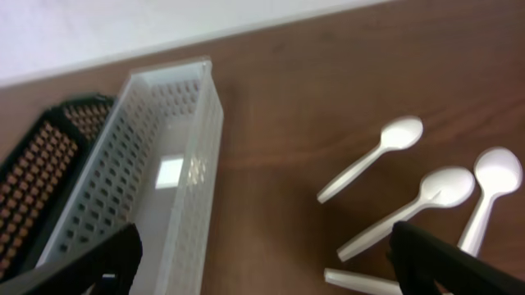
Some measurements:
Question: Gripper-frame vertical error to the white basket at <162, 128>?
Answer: 7.6 centimetres down

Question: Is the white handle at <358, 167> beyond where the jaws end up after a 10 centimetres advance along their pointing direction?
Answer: Yes

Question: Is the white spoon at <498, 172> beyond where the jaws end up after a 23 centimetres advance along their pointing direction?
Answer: No

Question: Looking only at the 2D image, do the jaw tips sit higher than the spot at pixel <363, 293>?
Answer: Yes

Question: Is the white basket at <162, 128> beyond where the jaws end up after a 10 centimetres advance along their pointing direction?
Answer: Yes

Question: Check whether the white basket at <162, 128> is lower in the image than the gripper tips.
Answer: No

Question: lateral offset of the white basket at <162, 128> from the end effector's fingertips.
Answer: 15.5 centimetres to the left

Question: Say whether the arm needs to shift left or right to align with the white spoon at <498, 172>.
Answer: Right

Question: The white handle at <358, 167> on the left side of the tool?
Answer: No

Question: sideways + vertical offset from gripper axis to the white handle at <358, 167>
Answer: 11.2 centimetres to the right, 7.9 centimetres down

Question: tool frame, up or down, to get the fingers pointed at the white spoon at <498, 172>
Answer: Down

